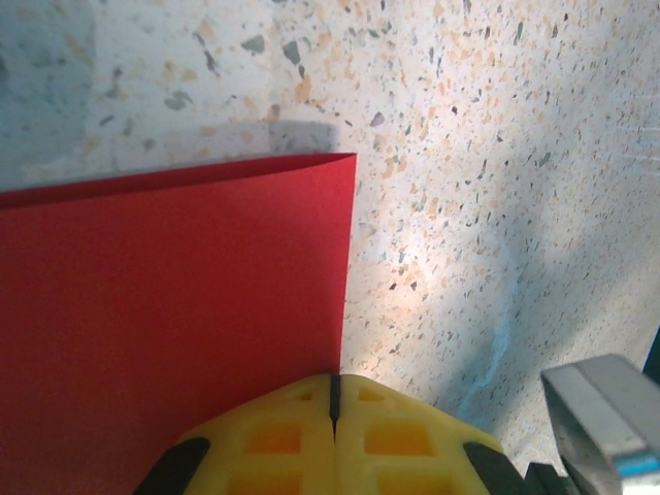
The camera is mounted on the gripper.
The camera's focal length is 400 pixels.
**Which is farther out, the surface at (x=473, y=39) or the surface at (x=128, y=141)?**
the surface at (x=473, y=39)

**If I drew a straight line from the surface at (x=128, y=141) to the surface at (x=528, y=343), how long would it be? No need to be exact.**
7 inches

**How far from the camera would you say the surface at (x=528, y=343) is? No need to be exact.**
7 inches

**Need to know the nearer one: the surface at (x=624, y=130) or the surface at (x=150, y=465).**
the surface at (x=150, y=465)

**Tell me the distance from the viewpoint to the surface at (x=221, y=272). No need to be exact.**
3 inches

**Less than 4.6 inches between the lens and the surface at (x=305, y=76)?**
yes

